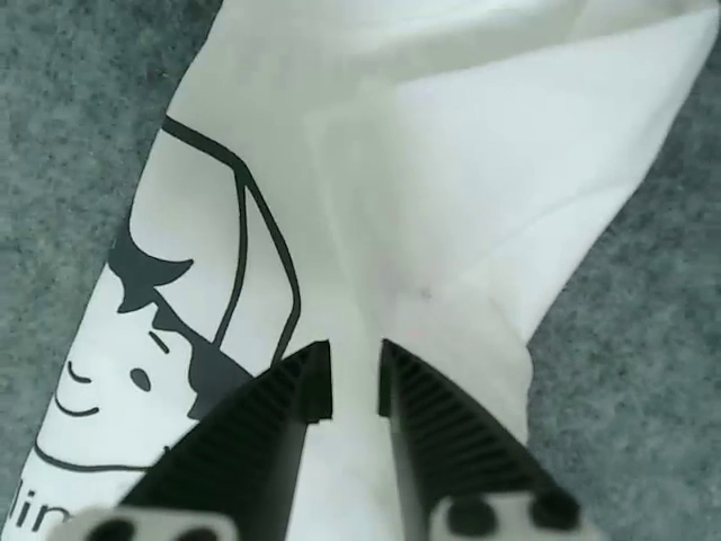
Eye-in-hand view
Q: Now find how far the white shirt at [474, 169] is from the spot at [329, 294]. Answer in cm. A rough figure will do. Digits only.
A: 6
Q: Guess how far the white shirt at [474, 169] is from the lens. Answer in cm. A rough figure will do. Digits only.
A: 14
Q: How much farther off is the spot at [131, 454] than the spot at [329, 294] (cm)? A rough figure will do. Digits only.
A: 3
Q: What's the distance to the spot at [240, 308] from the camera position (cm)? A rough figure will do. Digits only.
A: 16
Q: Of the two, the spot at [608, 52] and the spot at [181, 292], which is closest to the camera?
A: spot at [608, 52]
